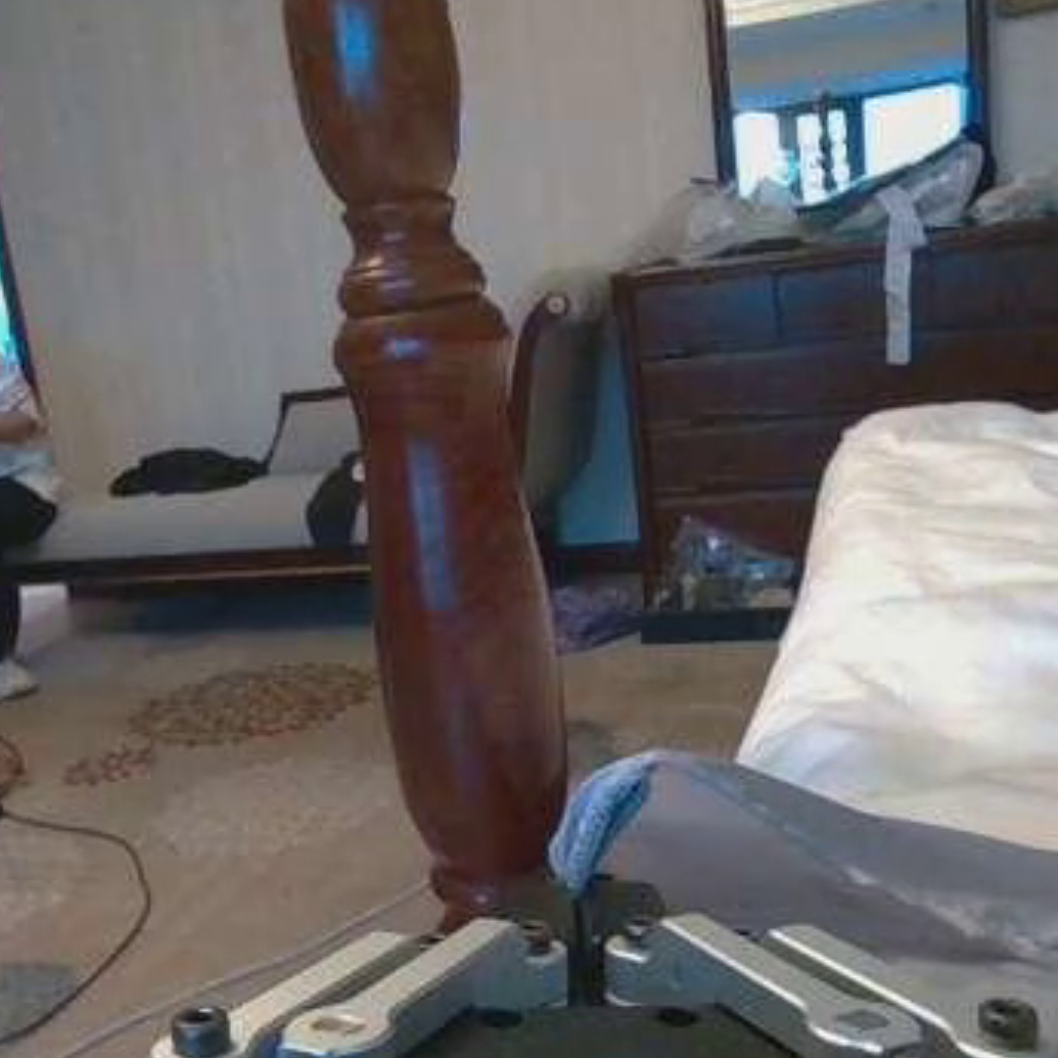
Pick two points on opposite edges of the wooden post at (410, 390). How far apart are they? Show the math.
True size ≈ 7.8 cm
Edge pixels: (356, 399), (505, 377)
Size in the image = √((505 - 356)² + (399 - 377)²) = 151 px
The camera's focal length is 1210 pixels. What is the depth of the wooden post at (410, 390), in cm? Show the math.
Distance = focal length × true size / size in the image = 1210 × 7.8 / 151 = 62.5 cm
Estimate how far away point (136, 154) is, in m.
3.836
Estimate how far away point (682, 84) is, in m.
3.317
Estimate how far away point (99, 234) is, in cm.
395.0
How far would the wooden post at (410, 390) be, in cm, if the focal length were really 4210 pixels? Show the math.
Distance = focal length × true size / size in the image = 4210 × 7.8 / 151 = 217.5 cm
